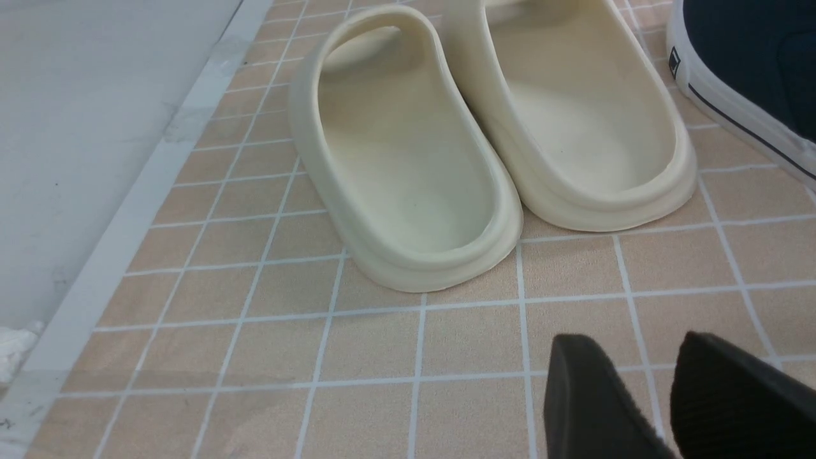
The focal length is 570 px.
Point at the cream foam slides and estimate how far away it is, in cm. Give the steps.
Location: (414, 165)
Endpoints: (318, 194), (472, 117)
Size in pixels = √((472 - 318)² + (194 - 117)²) = 172 px
Actual size ≈ 10.4 cm
Distance = focal length · actual size / size in pixels = 570 · 10.4 / 172 = 34.5 cm
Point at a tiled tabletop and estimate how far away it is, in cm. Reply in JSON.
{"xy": [382, 331], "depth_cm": 30.4}
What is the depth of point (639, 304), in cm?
28.2
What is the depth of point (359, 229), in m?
0.314
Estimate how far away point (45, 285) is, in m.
0.401
